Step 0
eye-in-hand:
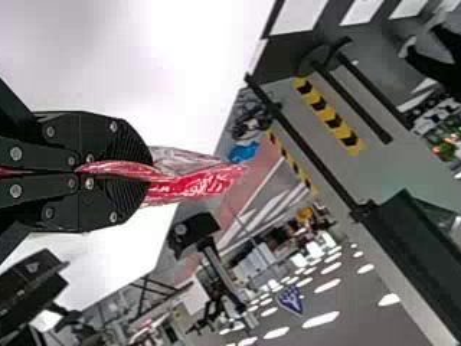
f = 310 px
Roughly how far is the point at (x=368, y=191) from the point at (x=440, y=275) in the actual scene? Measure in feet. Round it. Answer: 3ft.
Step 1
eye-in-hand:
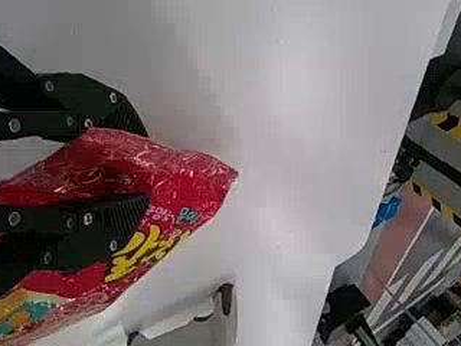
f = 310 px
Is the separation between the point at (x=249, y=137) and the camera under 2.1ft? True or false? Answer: True.
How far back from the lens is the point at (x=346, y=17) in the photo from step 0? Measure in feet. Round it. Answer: 7ft.
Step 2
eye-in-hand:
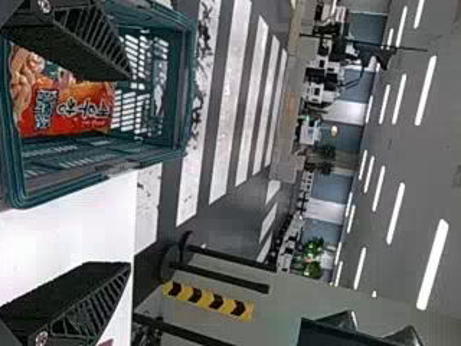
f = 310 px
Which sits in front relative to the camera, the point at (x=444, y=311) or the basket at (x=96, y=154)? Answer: The basket at (x=96, y=154).
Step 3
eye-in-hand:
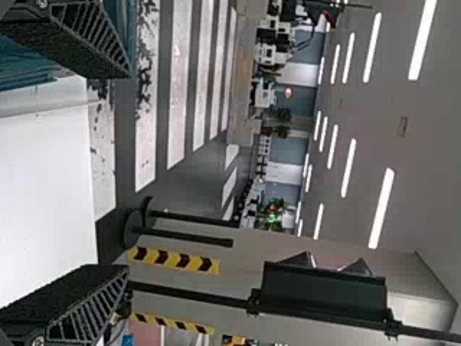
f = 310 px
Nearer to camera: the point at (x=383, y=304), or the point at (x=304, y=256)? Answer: The point at (x=383, y=304).
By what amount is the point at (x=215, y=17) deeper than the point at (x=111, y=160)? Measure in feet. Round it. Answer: 7ft.
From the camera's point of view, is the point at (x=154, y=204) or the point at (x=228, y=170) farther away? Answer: The point at (x=228, y=170).
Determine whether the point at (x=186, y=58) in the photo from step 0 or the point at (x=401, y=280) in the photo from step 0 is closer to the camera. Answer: The point at (x=186, y=58) in the photo from step 0.
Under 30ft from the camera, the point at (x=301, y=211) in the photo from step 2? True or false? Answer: False.
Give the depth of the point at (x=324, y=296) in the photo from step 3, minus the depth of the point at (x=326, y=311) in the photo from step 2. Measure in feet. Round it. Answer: -3ft.
